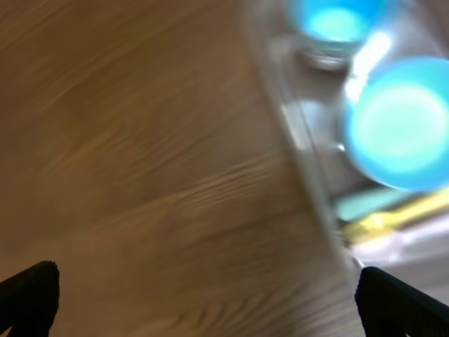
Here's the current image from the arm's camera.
TCP lateral offset to the blue cup @ 422,134:
0.216 metres to the right
camera-to-blue cup @ 422,134 distance:
0.307 metres
